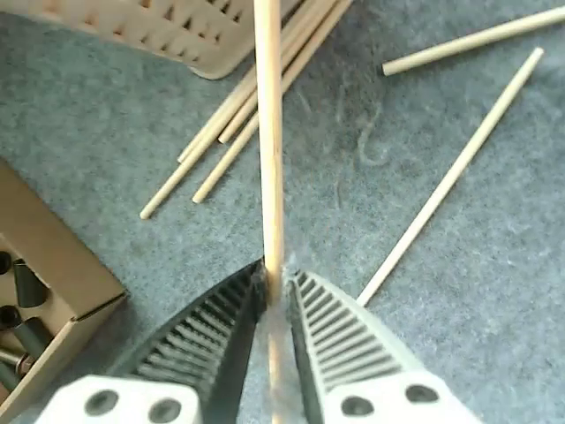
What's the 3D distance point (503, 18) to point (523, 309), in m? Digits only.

0.153

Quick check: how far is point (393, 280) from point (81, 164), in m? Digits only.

0.219

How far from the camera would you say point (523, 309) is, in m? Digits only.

0.219

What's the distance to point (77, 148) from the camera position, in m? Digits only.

0.272

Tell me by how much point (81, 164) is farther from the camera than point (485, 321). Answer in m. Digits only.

0.049

